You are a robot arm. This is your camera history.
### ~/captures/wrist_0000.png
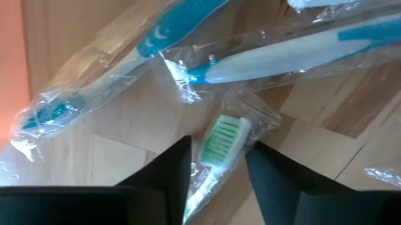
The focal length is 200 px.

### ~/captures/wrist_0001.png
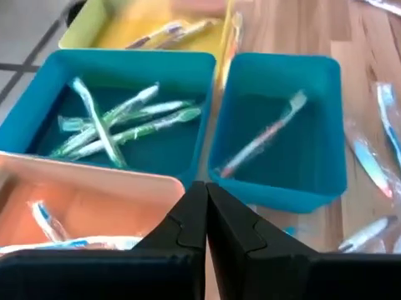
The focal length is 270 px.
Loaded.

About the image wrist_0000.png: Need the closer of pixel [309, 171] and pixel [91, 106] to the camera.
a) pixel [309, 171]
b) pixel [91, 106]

a)

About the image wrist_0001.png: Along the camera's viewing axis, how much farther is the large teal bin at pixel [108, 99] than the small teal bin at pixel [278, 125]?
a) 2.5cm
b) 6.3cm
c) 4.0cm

b)

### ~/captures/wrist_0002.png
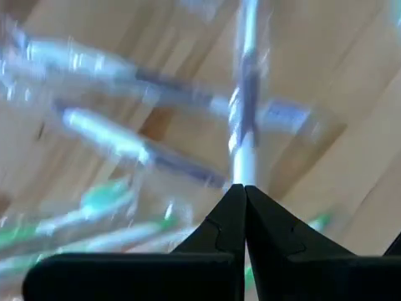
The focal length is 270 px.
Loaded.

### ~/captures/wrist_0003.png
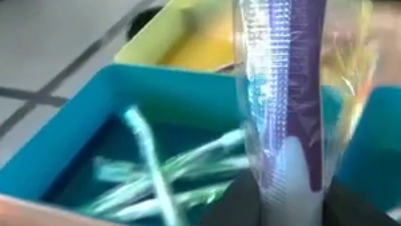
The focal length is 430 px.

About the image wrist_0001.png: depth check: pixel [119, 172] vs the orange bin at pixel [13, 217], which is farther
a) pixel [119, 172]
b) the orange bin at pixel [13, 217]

b)

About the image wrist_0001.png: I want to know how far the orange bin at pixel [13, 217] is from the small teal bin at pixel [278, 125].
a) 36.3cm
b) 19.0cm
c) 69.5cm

a)

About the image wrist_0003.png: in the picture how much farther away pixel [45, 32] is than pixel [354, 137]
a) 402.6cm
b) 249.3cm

b)

